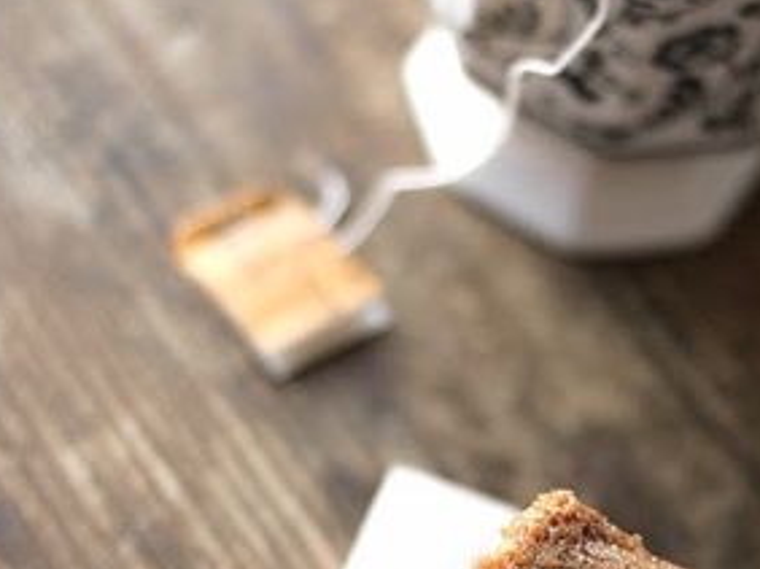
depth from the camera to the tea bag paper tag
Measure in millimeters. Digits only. 445
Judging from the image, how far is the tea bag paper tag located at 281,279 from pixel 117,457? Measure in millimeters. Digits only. 37
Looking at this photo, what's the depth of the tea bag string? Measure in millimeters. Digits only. 426
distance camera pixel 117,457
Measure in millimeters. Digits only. 432
